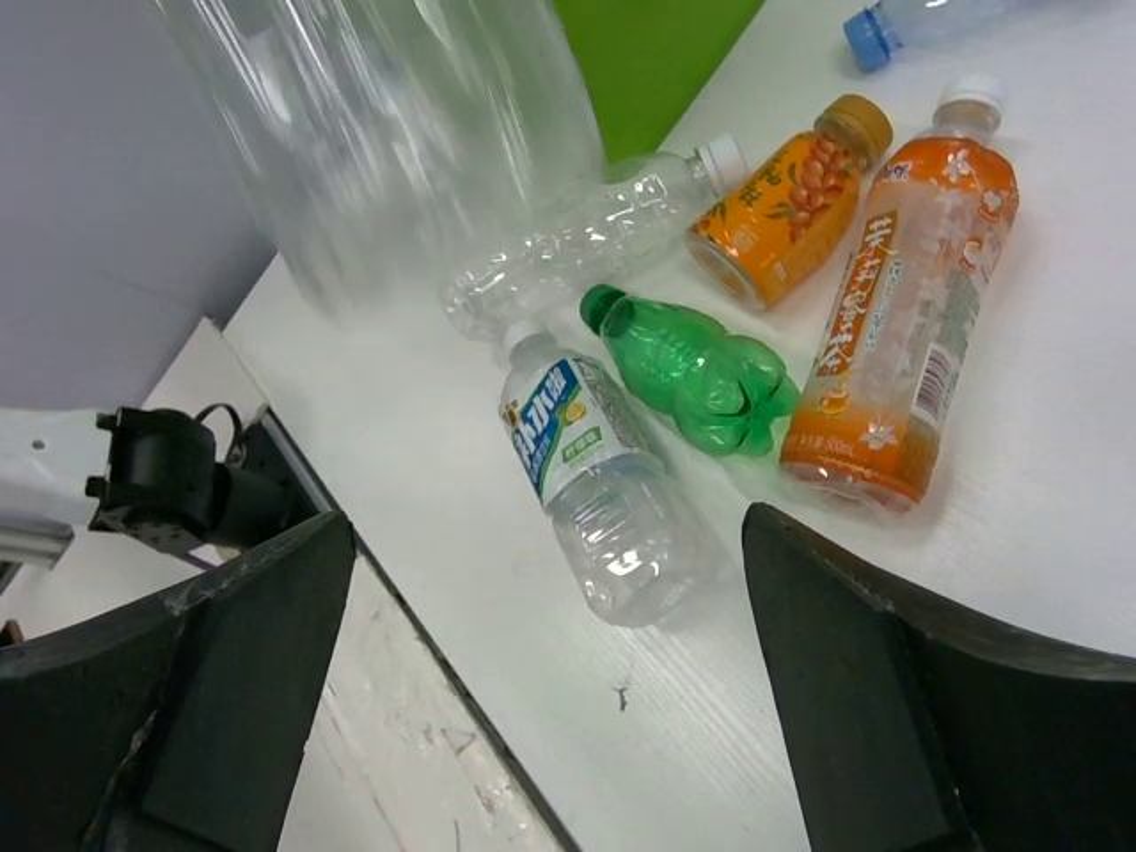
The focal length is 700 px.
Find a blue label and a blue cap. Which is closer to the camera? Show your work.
Blue label: pixel (593, 465), depth ≈ 35.9 cm
Blue cap: pixel (874, 34), depth ≈ 39.5 cm
Compare the depths: 35.9 < 39.5
Closer to the camera: blue label
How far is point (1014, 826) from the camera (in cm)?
6.2
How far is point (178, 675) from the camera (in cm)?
8.3
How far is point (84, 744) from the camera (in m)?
0.067
